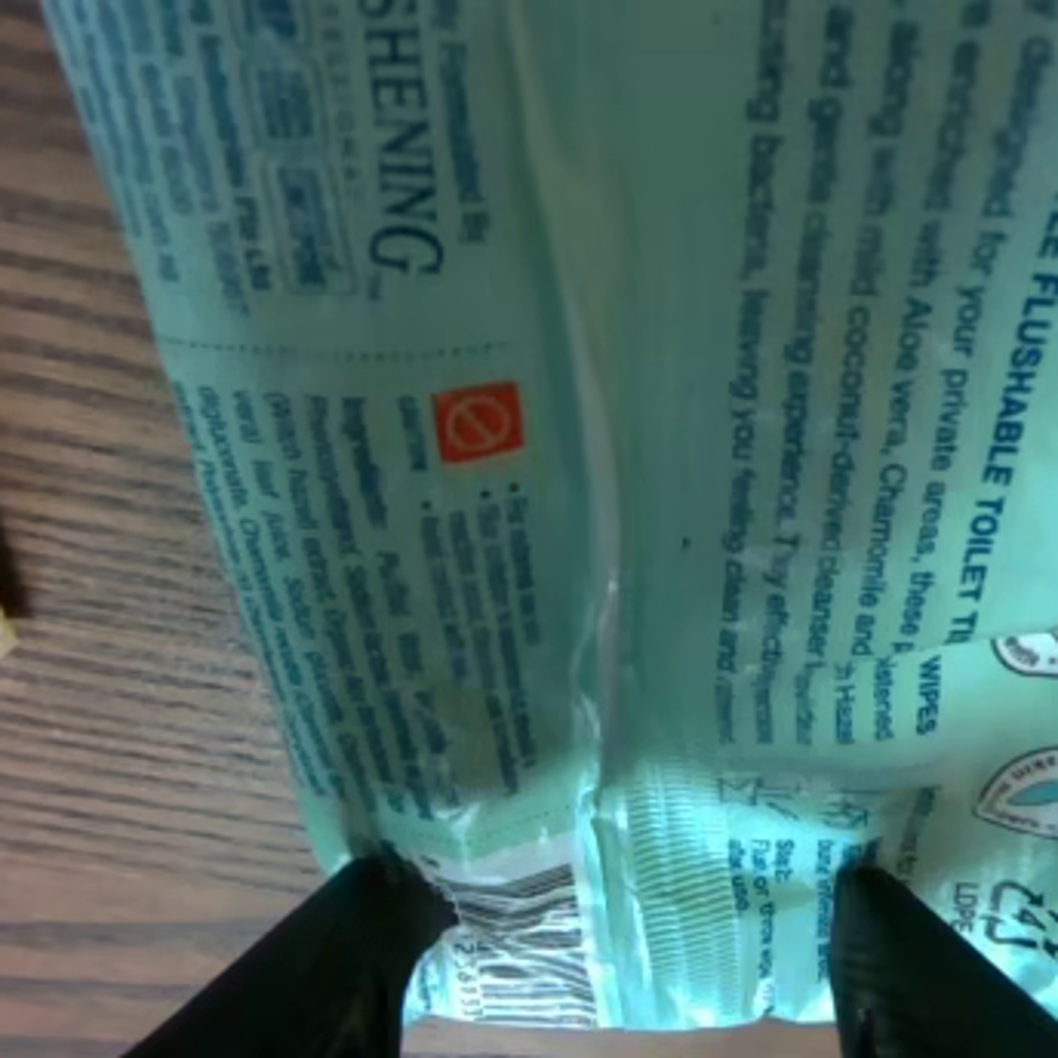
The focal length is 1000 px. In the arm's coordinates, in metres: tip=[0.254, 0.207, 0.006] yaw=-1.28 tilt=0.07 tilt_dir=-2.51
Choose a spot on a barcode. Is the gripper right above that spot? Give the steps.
Barcode: at (521, 939)
Going straight down, the gripper lands at: (622, 895)
Offset right in the image ≈ -0.011 m
Offset up in the image ≈ -0.007 m
Image right, in the arm's axes = (cos(yaw), sin(yaw)) = (cos(-1.28), sin(-1.28)) = (0.287, -0.958)
Image up, in the arm's axes = (-sin(yaw), cos(yaw)) = (0.958, 0.287)
Move = offset right × image right + offset up × image up = -0.011 × (0.287, -0.958) + (-0.007) × (0.958, 0.287) = (-0.010, 0.009) m
New position = tip + move = (0.254, 0.207) + (-0.010, 0.009) = (0.244, 0.216) m
Distance to move = √((-0.010)² + 0.009²) = 0.013 m
Lined up (within 0.02 m)? 0.013 < 0.02, so yes
